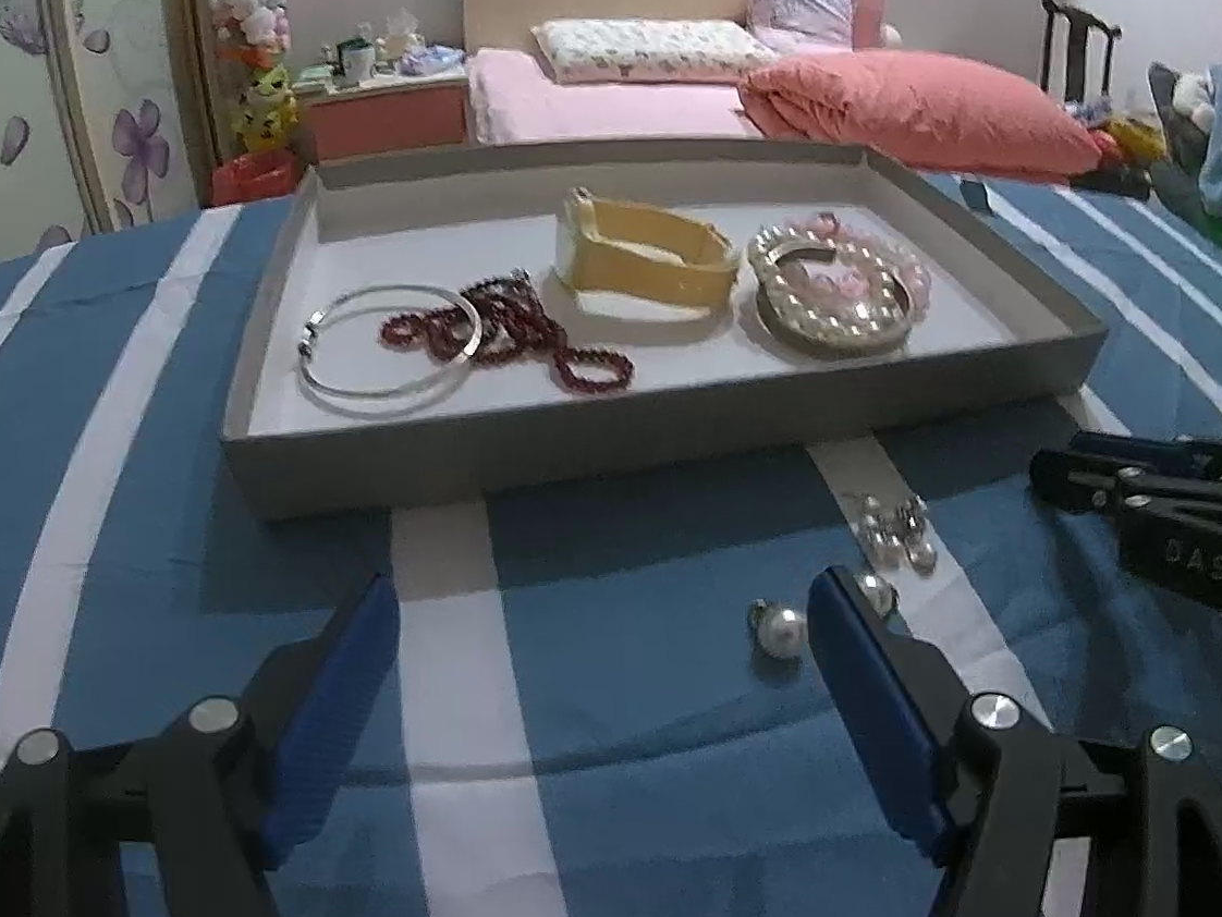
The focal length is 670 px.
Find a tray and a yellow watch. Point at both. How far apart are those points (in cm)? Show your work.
Tray: at (453, 219), depth: about 32.6 cm
Yellow watch: at (598, 253), depth: about 25.2 cm
Gap across the image: about 8.3 cm
Depth gap = 32.6 - 25.2 = 7.4 cm
Distance = sqrt(gap across the image^2 + depth gap^2) = sqrt(8.3^2 + 7.4^2) = 11.1 cm
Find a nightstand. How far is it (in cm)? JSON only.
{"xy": [392, 110], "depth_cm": 168.9}
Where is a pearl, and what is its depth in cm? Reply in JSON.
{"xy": [780, 626], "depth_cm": 15.4}
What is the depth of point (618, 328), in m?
0.260
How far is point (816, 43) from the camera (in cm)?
187.2
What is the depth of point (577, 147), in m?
0.338
